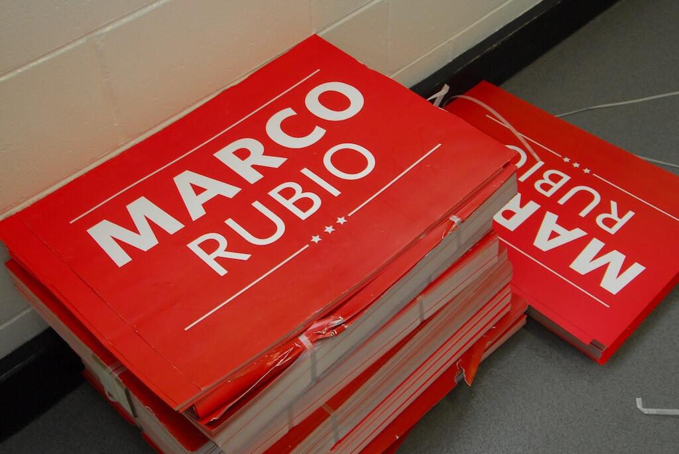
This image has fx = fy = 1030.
Prompt: How much distance separates the camera from the torn plastic wrap @ 336,317?
Response: 1.29 m

Prompt: What distance separates the white plastic strap @ 502,122 from the camera?
Response: 2.02 m

Prompt: What distance separates point 318,21 from the camera?
Response: 1.68 m

